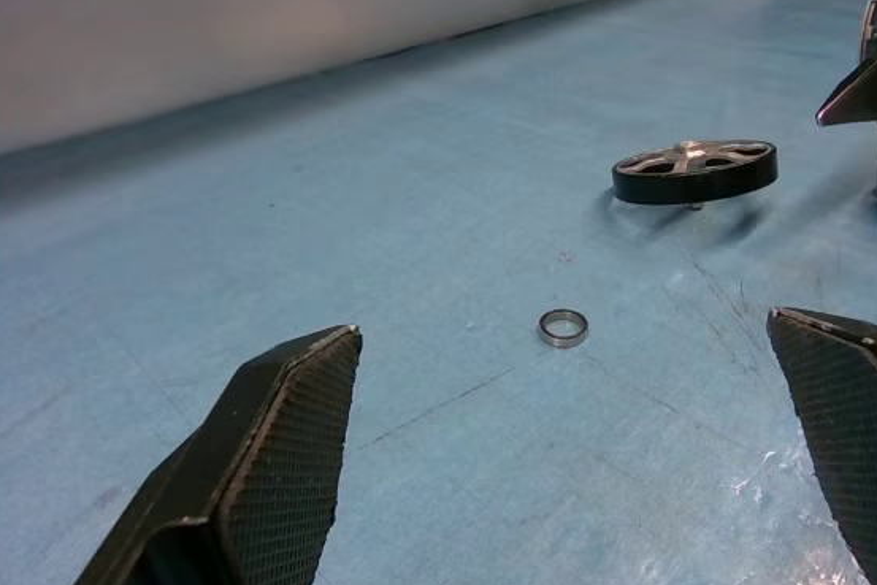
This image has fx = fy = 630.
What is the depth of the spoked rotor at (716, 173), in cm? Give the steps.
Physical size ≈ 7.7 cm
Endpoints: (612, 173), (777, 173)
Size in the image = 777 - 612 = 165 px
Distance from the camera = focal length × physical size / size in the image = 630 × 7.7 / 165 = 29.4 cm
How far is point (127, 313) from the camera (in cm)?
27.6
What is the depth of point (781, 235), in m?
0.295
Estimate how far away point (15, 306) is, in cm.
28.5
